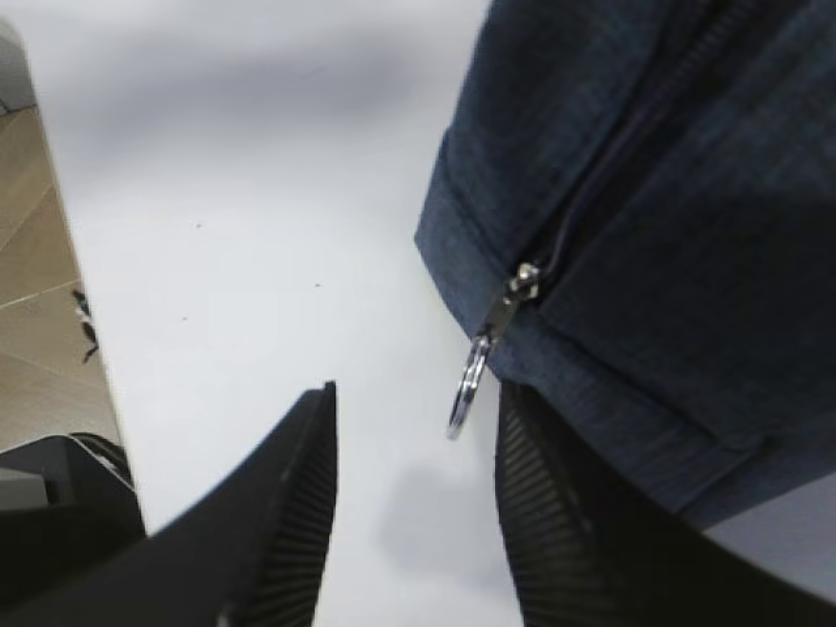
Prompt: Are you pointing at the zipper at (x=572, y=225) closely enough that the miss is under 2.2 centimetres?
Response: no

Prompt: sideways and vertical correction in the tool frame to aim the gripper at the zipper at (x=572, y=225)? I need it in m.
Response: right: 0.028 metres / up: 0.037 metres

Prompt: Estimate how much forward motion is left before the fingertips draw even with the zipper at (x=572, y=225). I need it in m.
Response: 0.006 metres

